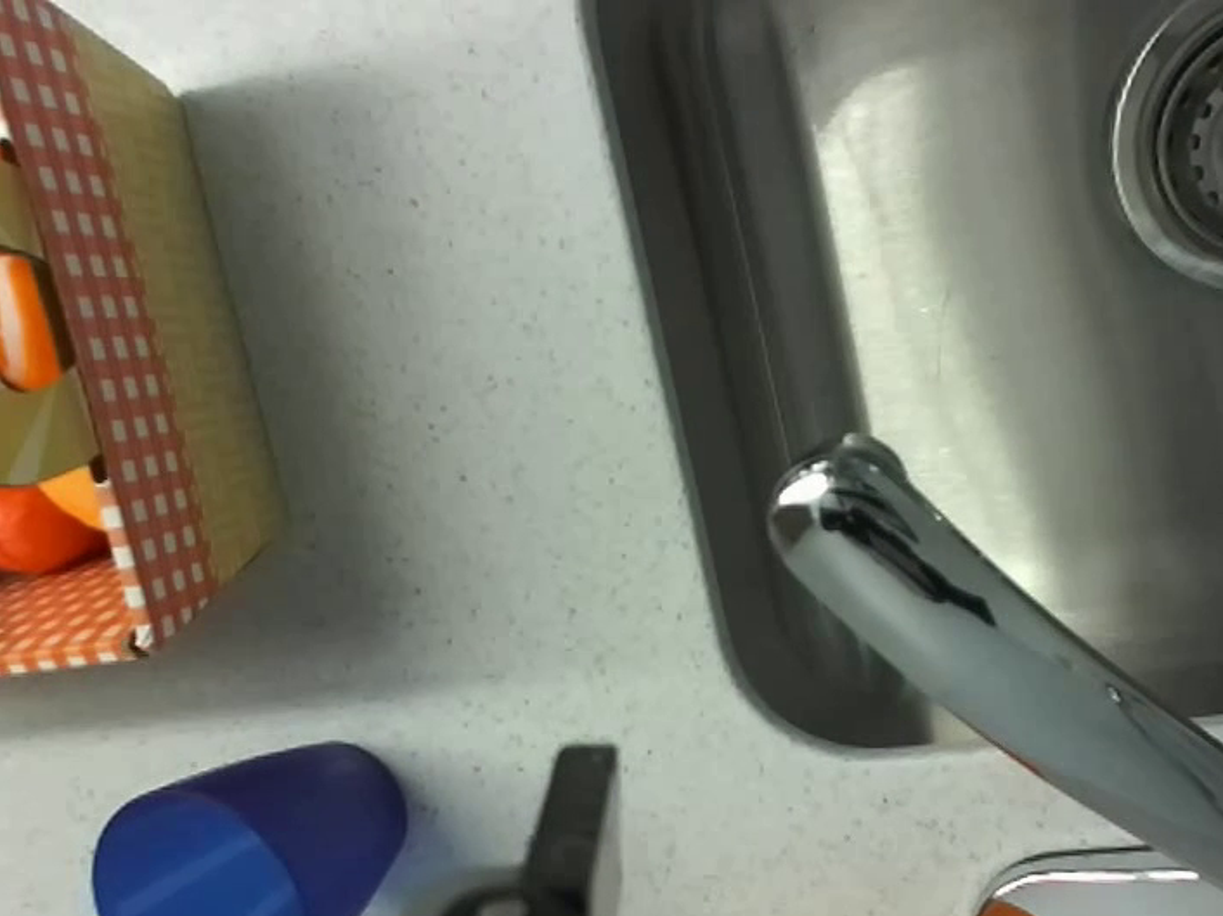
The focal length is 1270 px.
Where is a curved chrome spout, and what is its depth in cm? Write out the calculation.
Pixel: (868, 542)
Endpoints: (1010, 752), (1096, 652)
Span in pixels = √((1096 − 1010)² + (752 − 652)²) = 132 px
True span ≈ 2.4 cm
Distance = focal length × true span ÷ span in pixels = 1270 × 2.4 ÷ 132 = 23.1 cm
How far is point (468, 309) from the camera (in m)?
0.388
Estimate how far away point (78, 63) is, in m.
0.343
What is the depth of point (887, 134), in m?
0.343
